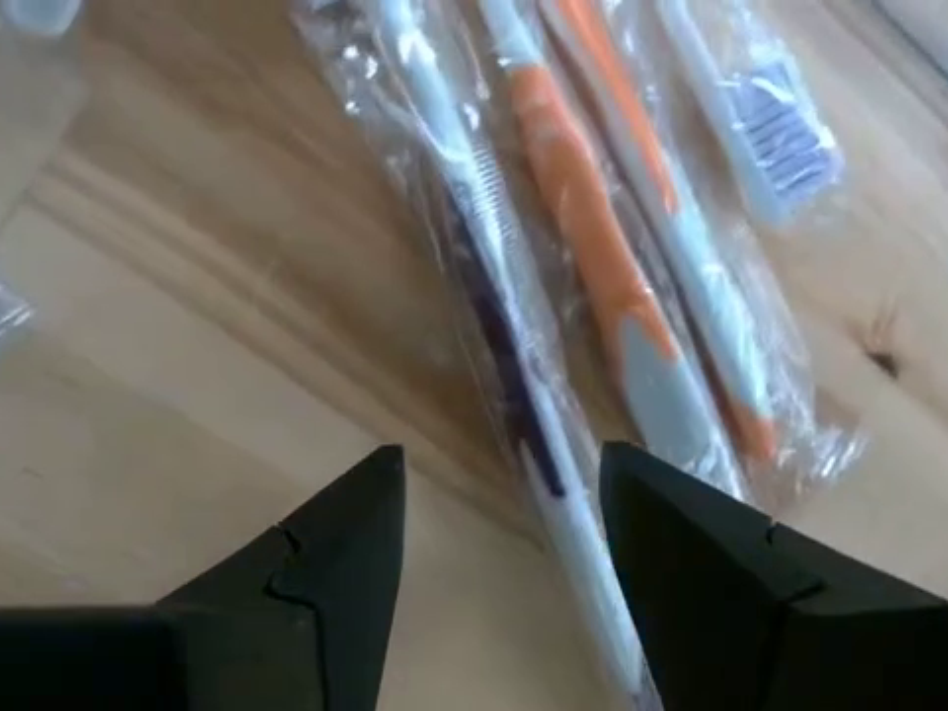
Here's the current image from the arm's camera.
For alignment with the purple-handled brush seen at (504, 352), how should the TCP move sideways and vertically in the tool frame?
Answer: Left: 1 millimetre / up: 13 millimetres.
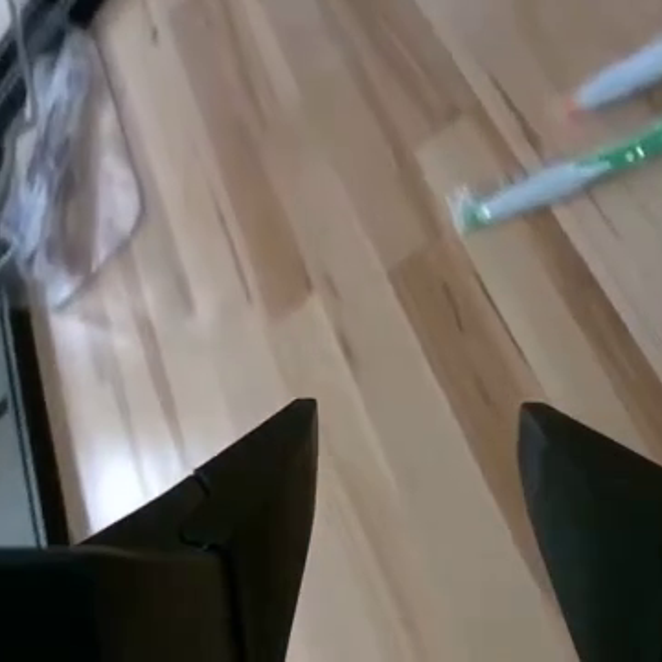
For alignment with the green toothbrush seen at (613, 157), how should the TCP move sideways and vertically in the tool frame?
Answer: Right: 97 millimetres / up: 40 millimetres.
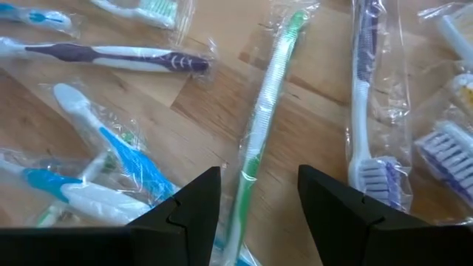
For alignment with the green-and-white toothbrush seen at (260, 125), how should the TCP move sideways and vertically in the tool frame?
Answer: Left: 1 millimetre / up: 16 millimetres.
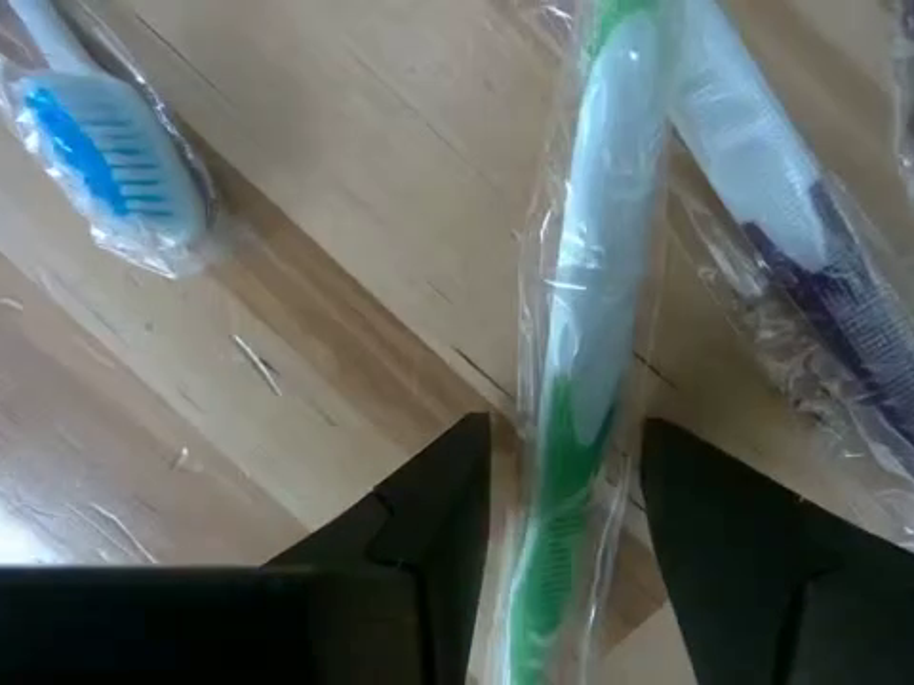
For alignment with the blue toothbrush seen at (92, 141), how should the TCP move sideways and vertically in the tool frame?
Answer: Left: 75 millimetres / up: 53 millimetres.
